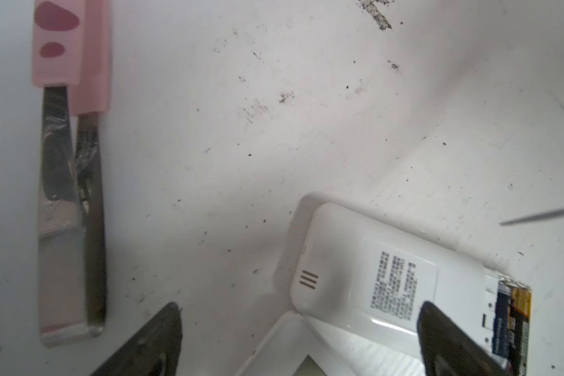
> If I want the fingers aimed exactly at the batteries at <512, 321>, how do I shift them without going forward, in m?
0.114 metres to the right, then 0.042 metres down
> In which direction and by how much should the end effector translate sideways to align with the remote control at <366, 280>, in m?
0.036 metres to the right
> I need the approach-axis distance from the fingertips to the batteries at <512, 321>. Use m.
0.025 metres
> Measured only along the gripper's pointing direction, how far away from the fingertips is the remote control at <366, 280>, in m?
0.031 metres
